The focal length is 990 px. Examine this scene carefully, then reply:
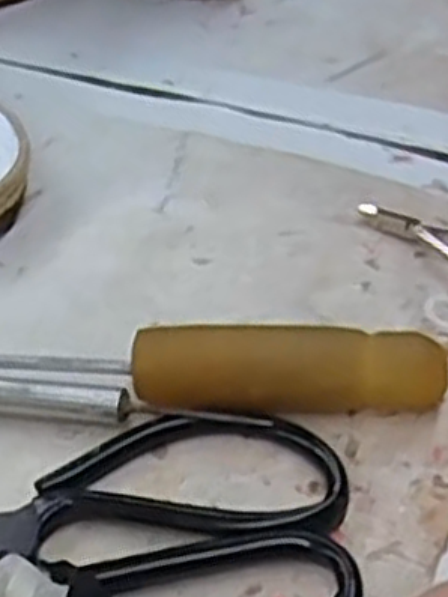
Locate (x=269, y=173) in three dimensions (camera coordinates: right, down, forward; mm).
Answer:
(21, -57, 453)

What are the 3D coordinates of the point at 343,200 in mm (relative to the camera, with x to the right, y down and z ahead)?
(51, -42, 429)

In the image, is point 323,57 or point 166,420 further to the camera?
point 323,57

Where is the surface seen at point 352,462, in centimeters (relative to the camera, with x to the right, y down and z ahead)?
(4.2, 5.3, 33.2)

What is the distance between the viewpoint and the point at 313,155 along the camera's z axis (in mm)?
461

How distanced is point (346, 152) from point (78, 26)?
200mm

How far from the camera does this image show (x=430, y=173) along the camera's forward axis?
0.45 metres

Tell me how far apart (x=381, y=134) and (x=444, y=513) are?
209mm

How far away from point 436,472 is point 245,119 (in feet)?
0.72

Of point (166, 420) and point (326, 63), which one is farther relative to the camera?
point (326, 63)

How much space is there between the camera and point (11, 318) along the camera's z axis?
0.39 m

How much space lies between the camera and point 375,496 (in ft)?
1.06

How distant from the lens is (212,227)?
0.43 metres

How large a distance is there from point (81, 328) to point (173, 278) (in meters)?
0.04

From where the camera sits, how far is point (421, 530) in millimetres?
314

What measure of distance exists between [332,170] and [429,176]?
0.04 meters

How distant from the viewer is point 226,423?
1.107ft

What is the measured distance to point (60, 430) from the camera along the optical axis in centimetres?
35.1

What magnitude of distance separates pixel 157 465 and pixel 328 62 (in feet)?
0.88

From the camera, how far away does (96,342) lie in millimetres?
375
